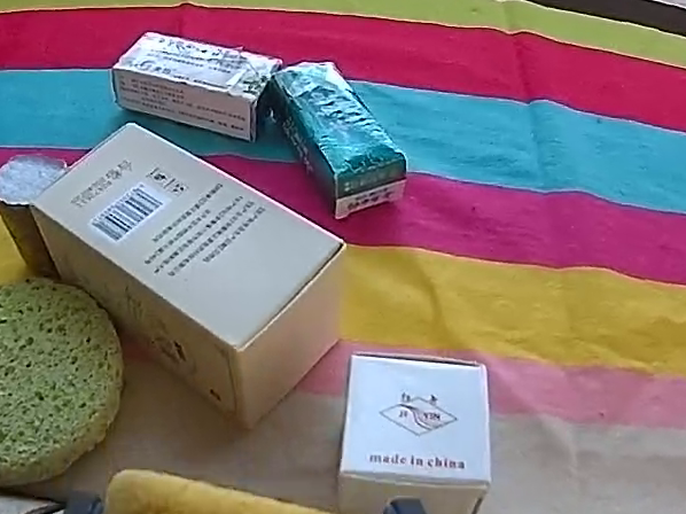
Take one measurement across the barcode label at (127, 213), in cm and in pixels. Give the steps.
Actual size ≈ 2.3 cm
Edge pixels: (101, 234), (155, 191)
Size in the image = √((155 - 101)² + (234 - 191)²) = 69 px
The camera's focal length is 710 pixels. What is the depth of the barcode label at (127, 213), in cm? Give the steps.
Distance = focal length × actual size / size in the image = 710 × 2.3 / 69 = 23.7 cm
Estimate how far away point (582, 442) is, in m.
0.22
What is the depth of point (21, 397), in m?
0.23
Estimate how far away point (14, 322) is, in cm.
24.3
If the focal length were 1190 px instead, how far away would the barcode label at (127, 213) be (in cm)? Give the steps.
Distance = focal length × actual size / size in the image = 1190 × 2.3 / 69 = 39.7 cm
